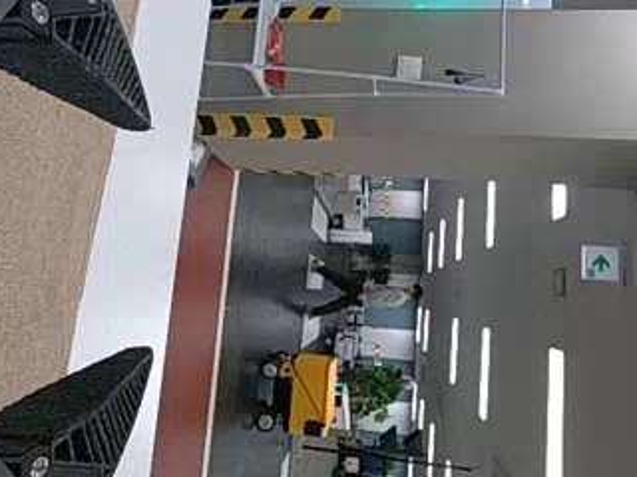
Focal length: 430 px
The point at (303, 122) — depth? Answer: 2236 millimetres from the camera.
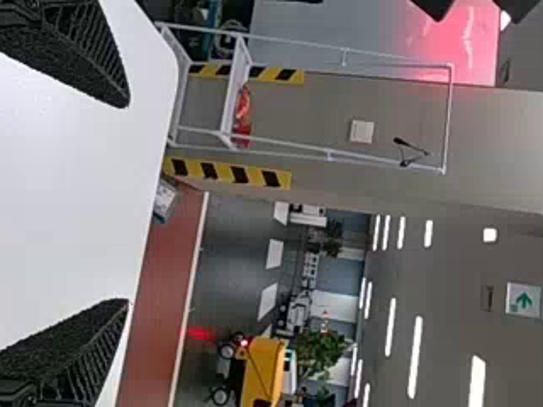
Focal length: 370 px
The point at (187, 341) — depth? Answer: 3262 millimetres from the camera.
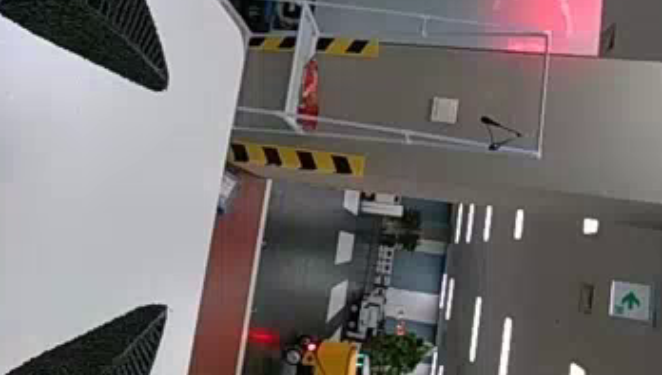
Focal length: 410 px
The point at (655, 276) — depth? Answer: 2641 millimetres from the camera.
